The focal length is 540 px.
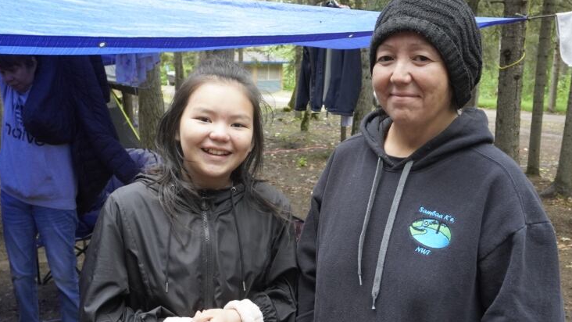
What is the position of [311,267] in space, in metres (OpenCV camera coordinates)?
(0.07, 0.31, 1.58)

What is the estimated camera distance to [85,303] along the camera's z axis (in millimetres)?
1438

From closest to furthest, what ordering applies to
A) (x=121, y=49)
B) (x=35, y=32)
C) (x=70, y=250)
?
1. (x=35, y=32)
2. (x=121, y=49)
3. (x=70, y=250)

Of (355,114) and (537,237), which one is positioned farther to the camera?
(355,114)

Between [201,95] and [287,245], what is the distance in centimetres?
52

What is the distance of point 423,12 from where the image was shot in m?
1.23

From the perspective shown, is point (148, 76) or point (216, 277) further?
point (148, 76)

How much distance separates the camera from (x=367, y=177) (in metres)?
1.40

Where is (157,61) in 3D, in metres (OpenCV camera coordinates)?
(-1.36, -1.06, 5.79)

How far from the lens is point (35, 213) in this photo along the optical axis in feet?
9.97

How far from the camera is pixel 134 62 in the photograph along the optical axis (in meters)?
5.63

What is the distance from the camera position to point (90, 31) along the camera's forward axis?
246cm

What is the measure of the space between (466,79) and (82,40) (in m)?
1.67

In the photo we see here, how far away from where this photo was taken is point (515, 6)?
5829 millimetres

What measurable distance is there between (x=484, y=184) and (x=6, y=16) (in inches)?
83.6

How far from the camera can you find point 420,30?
1219mm

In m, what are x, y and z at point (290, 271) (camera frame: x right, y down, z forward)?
(0.01, 0.33, 1.64)

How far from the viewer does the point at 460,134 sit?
50.3 inches

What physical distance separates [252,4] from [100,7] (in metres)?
1.41

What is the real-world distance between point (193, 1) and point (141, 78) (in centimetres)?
188

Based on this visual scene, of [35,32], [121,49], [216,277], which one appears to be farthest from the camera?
[121,49]

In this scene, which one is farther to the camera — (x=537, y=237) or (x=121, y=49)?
(x=121, y=49)

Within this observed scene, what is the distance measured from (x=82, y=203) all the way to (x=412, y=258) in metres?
2.45
